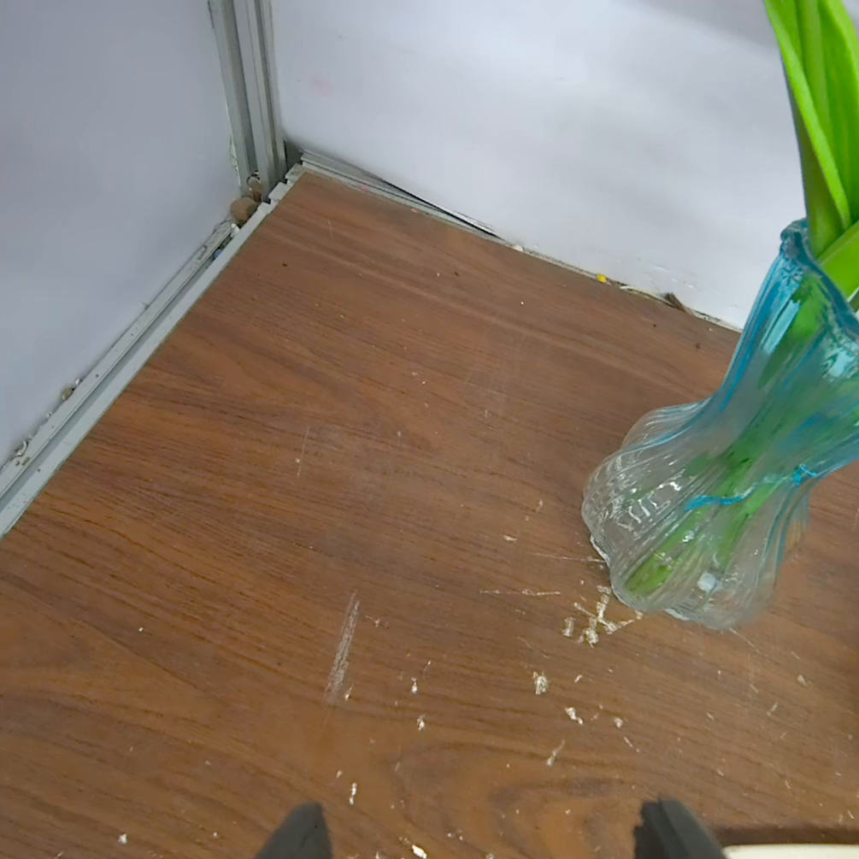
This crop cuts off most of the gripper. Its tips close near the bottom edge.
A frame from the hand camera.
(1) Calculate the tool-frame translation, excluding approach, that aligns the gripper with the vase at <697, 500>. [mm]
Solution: 105 mm right / 33 mm down
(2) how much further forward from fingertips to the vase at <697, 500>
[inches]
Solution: 7.2 in
